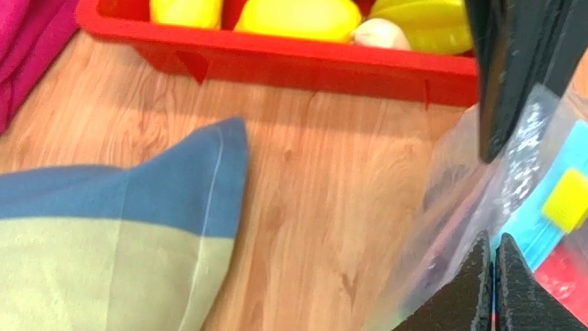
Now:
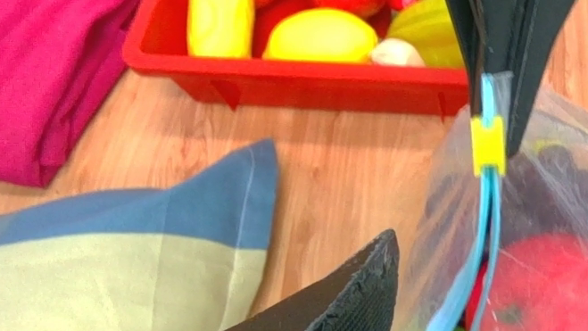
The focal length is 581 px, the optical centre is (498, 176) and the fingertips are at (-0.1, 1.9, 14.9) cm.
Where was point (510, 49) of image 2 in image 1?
[537, 53]
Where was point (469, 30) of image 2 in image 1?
[484, 24]
